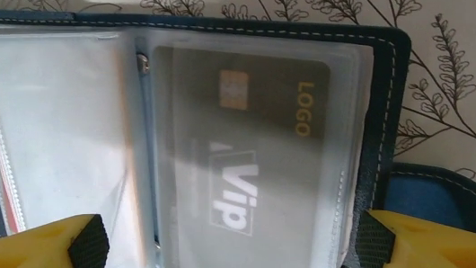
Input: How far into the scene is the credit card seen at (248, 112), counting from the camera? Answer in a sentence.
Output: The credit card seen at (248, 112) sits 9.9 cm from the camera.
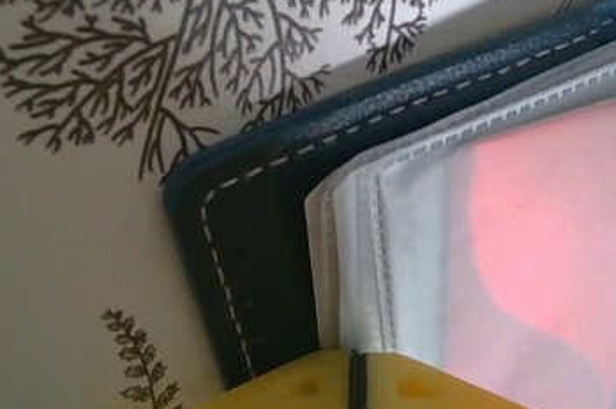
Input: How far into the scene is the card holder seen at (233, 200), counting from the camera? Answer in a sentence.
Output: The card holder seen at (233, 200) sits 7.2 cm from the camera.
